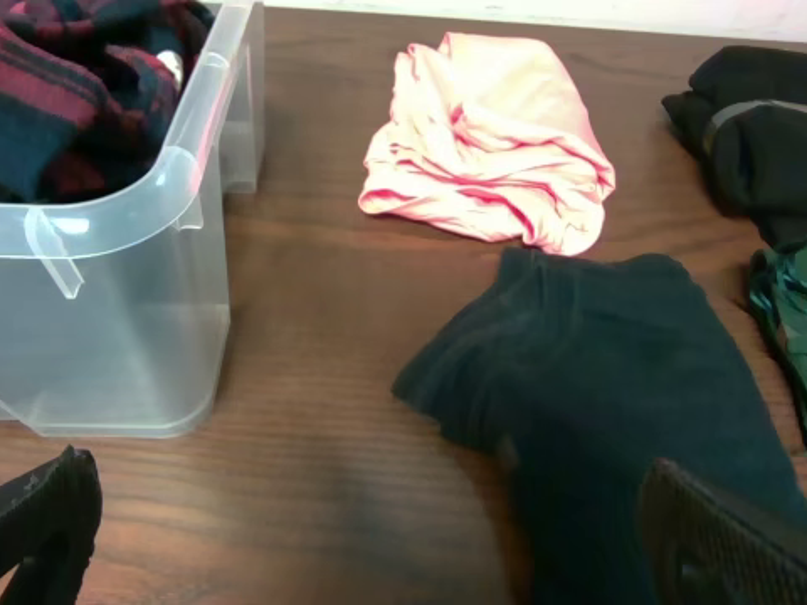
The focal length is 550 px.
1. Is the gap between the fingertips and the plaid shirt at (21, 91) smaller than 32 centimeters?
yes
2. How far left or right, up or down, and forward or back must the fingertips move to reach the container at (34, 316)? Reply in plain English.
To get to the container: 9.8 centimeters to the left, 0.1 centimeters up and 6.9 centimeters forward.
3. Is the gripper more to the left than the pink garment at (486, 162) is?
yes
4. How far past the fingertips, in the pointing direction, is the pink garment? Tell me briefly.
25.7 centimeters.
